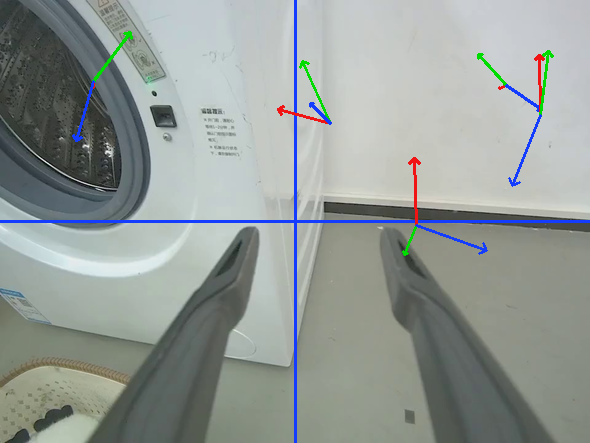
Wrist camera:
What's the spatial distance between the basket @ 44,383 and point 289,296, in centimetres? Somewhere around 41.1 centimeters.
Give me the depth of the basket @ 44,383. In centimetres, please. Approximately 48.5 centimeters.
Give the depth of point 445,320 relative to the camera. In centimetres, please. 7.1 centimeters or so.
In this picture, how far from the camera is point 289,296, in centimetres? Point 289,296 sits about 49.8 centimeters away.
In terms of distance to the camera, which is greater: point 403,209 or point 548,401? Point 403,209, I'd say.
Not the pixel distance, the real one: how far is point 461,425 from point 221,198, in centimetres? About 31.1 centimeters, straight-line.
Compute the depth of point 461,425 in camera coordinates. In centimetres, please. 5.3 centimeters, roughly.
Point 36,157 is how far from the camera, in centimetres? 51.6 centimeters, roughly.
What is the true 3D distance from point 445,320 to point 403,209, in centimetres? Just about 86.0 centimeters.
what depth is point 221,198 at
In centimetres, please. It's 33.7 centimeters away.
